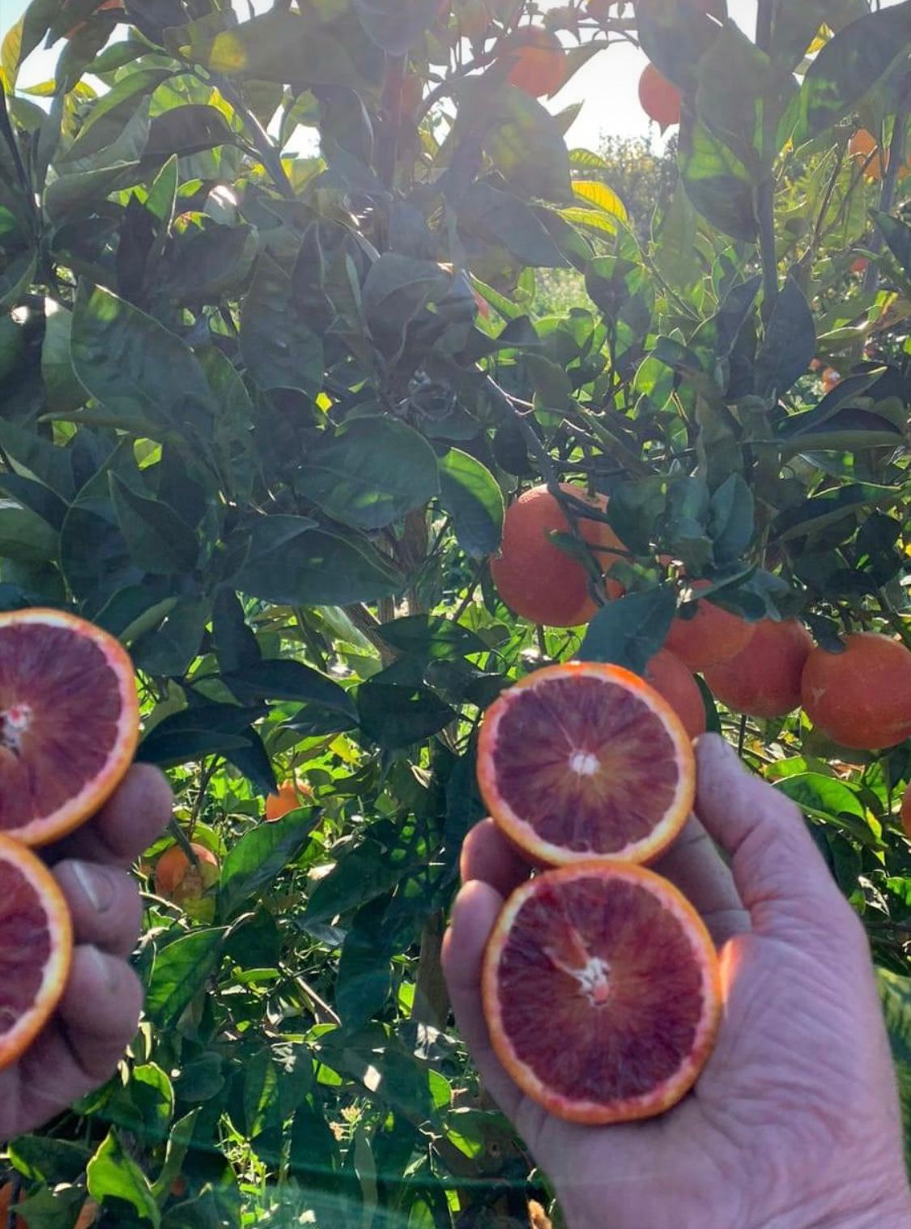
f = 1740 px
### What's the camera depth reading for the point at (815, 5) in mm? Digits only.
918

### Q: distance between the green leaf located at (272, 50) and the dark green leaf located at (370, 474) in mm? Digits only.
240

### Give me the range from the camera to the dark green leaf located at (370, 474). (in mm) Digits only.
874

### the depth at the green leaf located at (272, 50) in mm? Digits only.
923

